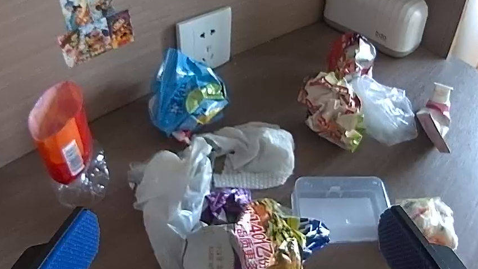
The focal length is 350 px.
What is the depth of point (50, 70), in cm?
32.4
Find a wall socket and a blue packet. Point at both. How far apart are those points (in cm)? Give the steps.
Wall socket: pixel (204, 37), depth ≈ 43.7 cm
Blue packet: pixel (189, 98), depth ≈ 35.7 cm
Offset across the image ≈ 8.4 cm
Depth offset = 43.7 − 35.7 = 8.0 cm
Straight-line distance = √(offset across the image² + depth offset²) = √(8.4² + 8.0²) = 11.6 cm
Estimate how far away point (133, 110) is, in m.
0.411
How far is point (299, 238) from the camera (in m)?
0.226
